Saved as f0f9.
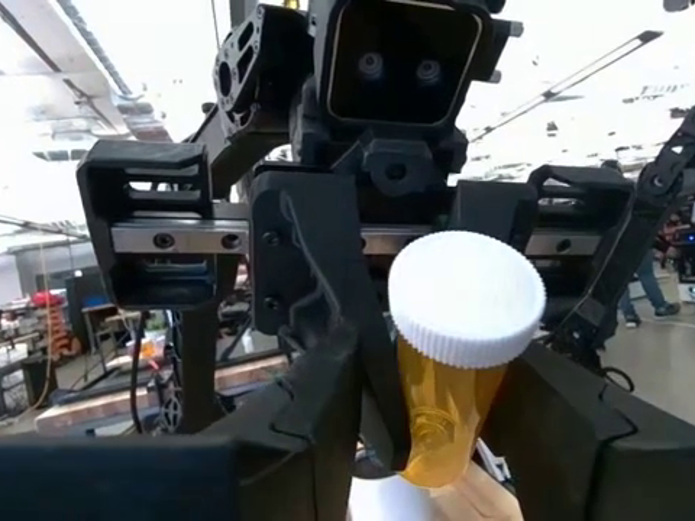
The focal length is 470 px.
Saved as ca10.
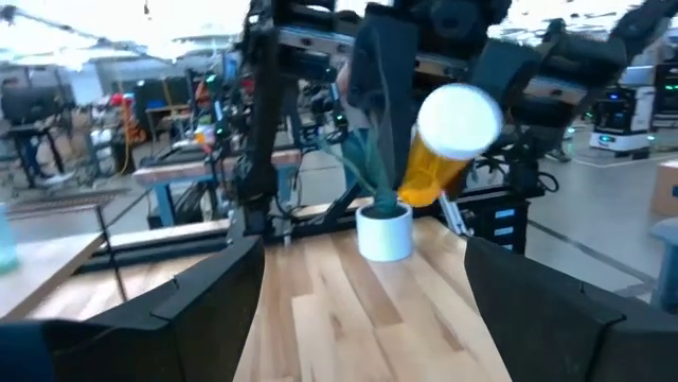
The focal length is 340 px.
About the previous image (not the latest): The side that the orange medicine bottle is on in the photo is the right.
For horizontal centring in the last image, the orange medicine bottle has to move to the left.
